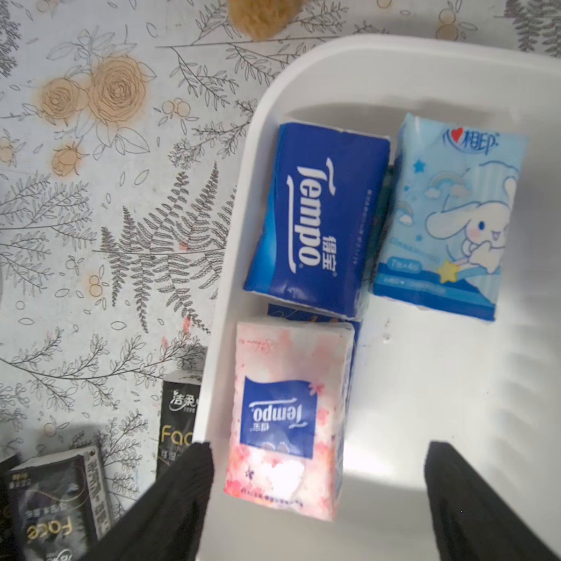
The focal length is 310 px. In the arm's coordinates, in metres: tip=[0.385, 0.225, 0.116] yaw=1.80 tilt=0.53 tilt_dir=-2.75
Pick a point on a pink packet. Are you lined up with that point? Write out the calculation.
Pink packet: at (287, 417)
Where the gripper would land: (328, 418)
Offset right in the picture: about -0.018 m
Offset up in the picture: about -0.001 m
Picture right, in the arm's axes = (cos(yaw), sin(yaw)) = (cos(1.80), sin(1.80)) = (-0.227, 0.974)
Picture up, in the arm's axes = (-sin(yaw), cos(yaw)) = (-0.974, -0.227)
Move = offset right * picture right + offset up * picture up = -0.018 * (-0.227, 0.974) + (-0.001) * (-0.974, -0.227) = (0.005, -0.017) m
Goal = tip + move = (0.385, 0.225) + (0.005, -0.017) = (0.390, 0.208) m
Length of the move = sqrt(0.005^2 + (-0.017)^2) = 0.018 m
Lined up (within 0.02 m)? 0.018 < 0.02, so yes
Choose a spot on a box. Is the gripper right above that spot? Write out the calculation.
Box: at (506, 388)
Where the gripper would land: (328, 418)
Offset right in the picture: about 0.098 m
Offset up in the picture: about -0.002 m
Picture right, in the arm's axes = (cos(yaw), sin(yaw)) = (cos(1.80), sin(1.80)) = (-0.227, 0.974)
Picture up, in the arm's axes = (-sin(yaw), cos(yaw)) = (-0.974, -0.227)
Move = offset right * picture right + offset up * picture up = 0.098 * (-0.227, 0.974) + (-0.002) * (-0.974, -0.227) = (-0.020, 0.096) m
Goal = tip + move = (0.385, 0.225) + (-0.020, 0.096) = (0.365, 0.321) m
Length of the move = sqrt((-0.020)^2 + 0.096^2) = 0.098 m
Lined up (within 0.02 m)? 0.098 >= 0.02, so no
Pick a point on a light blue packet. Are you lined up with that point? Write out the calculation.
Light blue packet: at (452, 214)
Where the gripper would land: (328, 418)
Offset right in the picture: about 0.050 m
Offset up in the picture: about 0.077 m
Picture right, in the arm's axes = (cos(yaw), sin(yaw)) = (cos(1.80), sin(1.80)) = (-0.227, 0.974)
Picture up, in the arm's axes = (-sin(yaw), cos(yaw)) = (-0.974, -0.227)
Move = offset right * picture right + offset up * picture up = 0.050 * (-0.227, 0.974) + 0.077 * (-0.974, -0.227) = (-0.086, 0.031) m
Goal = tip + move = (0.385, 0.225) + (-0.086, 0.031) = (0.299, 0.256) m
Length of the move = sqrt((-0.086)^2 + 0.031^2) = 0.091 m
Lined up (within 0.02 m)? 0.091 >= 0.02, so no
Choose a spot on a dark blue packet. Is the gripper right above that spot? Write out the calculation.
Dark blue packet: at (319, 219)
Where the gripper would land: (328, 418)
Offset right in the picture: about -0.005 m
Offset up in the picture: about 0.076 m
Picture right, in the arm's axes = (cos(yaw), sin(yaw)) = (cos(1.80), sin(1.80)) = (-0.227, 0.974)
Picture up, in the arm's axes = (-sin(yaw), cos(yaw)) = (-0.974, -0.227)
Move = offset right * picture right + offset up * picture up = -0.005 * (-0.227, 0.974) + 0.076 * (-0.974, -0.227) = (-0.073, -0.022) m
Goal = tip + move = (0.385, 0.225) + (-0.073, -0.022) = (0.312, 0.203) m
Length of the move = sqrt((-0.073)^2 + (-0.022)^2) = 0.076 m
Lined up (within 0.02 m)? 0.076 >= 0.02, so no
